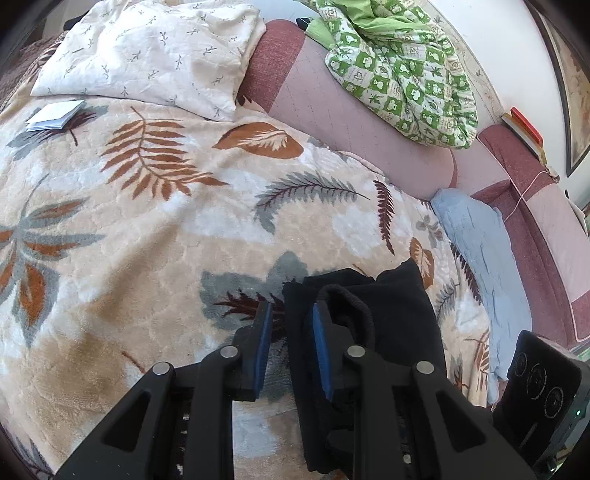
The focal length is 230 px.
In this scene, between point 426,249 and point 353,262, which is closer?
point 353,262

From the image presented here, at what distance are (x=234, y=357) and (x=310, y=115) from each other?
0.468m

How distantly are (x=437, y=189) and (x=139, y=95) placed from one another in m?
0.792

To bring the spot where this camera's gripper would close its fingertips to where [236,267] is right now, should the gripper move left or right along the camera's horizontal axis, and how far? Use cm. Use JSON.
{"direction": "left", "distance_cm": 5.0}

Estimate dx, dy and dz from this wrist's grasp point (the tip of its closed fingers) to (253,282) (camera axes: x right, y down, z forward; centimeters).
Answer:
(-3.6, -0.5, 6.7)

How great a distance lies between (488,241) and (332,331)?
2.204 ft

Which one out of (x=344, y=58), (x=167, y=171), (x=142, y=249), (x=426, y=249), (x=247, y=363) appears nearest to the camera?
(x=247, y=363)

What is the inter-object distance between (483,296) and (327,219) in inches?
18.80

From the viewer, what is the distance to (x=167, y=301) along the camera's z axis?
146 mm

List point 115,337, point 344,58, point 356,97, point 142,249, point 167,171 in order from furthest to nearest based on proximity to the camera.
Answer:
point 356,97 → point 344,58 → point 167,171 → point 142,249 → point 115,337

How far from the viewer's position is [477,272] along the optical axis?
45.0cm

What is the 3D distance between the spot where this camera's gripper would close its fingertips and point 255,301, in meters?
0.067

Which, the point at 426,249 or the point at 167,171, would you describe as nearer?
the point at 167,171

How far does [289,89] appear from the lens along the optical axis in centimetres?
36.6

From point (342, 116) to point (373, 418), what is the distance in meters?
0.507

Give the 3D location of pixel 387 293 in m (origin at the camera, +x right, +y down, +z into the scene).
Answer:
(0.095, 0.046, 0.214)

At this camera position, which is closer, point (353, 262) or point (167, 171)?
point (167, 171)

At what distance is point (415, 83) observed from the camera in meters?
0.326

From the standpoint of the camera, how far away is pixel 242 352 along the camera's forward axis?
0.076 meters

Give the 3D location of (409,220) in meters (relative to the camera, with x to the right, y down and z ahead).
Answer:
(0.262, -0.063, 0.463)

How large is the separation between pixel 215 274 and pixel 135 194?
4.28 inches

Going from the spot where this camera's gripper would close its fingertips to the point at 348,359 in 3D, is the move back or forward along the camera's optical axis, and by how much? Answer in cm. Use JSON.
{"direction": "back", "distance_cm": 5.9}

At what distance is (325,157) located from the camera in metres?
0.411

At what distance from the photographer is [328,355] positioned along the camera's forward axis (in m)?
0.075

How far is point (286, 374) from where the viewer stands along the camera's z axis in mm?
164

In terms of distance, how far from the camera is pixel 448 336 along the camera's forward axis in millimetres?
335

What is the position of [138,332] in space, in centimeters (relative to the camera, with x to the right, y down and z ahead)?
(-10.6, 5.8, 12.1)
